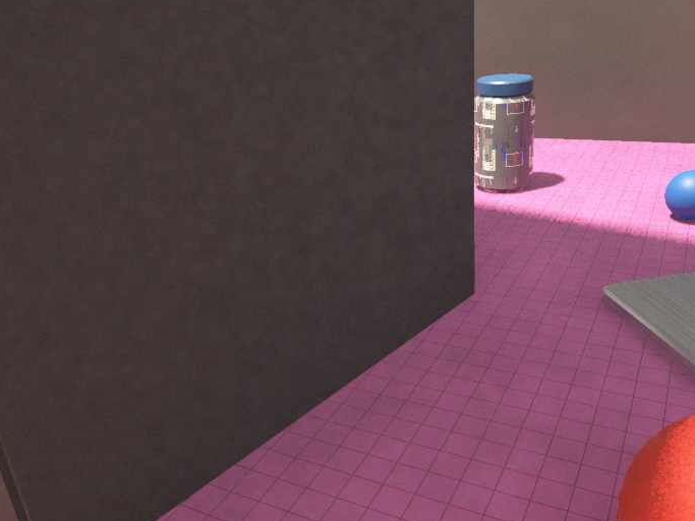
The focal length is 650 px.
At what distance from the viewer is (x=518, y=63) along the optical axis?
2.785 ft

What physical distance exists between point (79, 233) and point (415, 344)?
22.8 cm

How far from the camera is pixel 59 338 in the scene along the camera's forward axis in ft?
0.76

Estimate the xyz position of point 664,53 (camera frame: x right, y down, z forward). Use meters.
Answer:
(0.378, -0.247, 0.765)

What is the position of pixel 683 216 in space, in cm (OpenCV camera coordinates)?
(28.7, -3.8, 54.8)

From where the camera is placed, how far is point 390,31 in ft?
1.09

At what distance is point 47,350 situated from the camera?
0.752 ft

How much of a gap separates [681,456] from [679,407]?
0.477 feet

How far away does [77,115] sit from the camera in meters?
0.22

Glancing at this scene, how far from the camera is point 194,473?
0.963ft

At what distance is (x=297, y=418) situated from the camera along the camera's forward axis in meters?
0.34

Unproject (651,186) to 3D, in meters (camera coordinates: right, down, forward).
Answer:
(0.307, -0.074, 0.648)

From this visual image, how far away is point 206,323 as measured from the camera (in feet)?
0.92

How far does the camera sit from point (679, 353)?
35.2 centimetres

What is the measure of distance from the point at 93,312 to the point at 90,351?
15 millimetres
